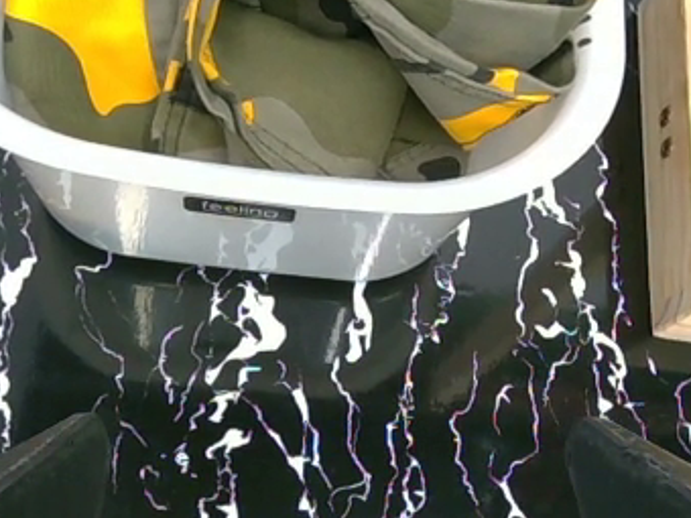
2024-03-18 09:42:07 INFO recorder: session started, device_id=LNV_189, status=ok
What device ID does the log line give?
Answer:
LNV_189
how far away is the camouflage trousers seen at column 291, row 19 from the white basket seen at column 311, row 212
Answer:
Approx. 8.8cm.
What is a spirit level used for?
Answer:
It is used to check whether a surface is level or upright.
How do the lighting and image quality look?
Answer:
Bright glare, slightly soft focus
How far does the spot at column 665, row 128 lie from the point of view of this shot?
Answer:
Approx. 47.2cm.
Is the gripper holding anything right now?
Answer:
No, nothing is held between the gripper's fingers.
Give me the range from the camera to the white basket seen at column 311, row 212.
Answer:
Approx. 31.9cm.
Quick one: depth of the spot at column 484, row 395?
Answer:
Approx. 41.9cm.
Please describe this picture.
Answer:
A white basket with camouflage-patterned fabric in it sits on a shiny black surface covered in bright reflections, with a piece of wood at the right edge and dark gripper fingers at the bottom.
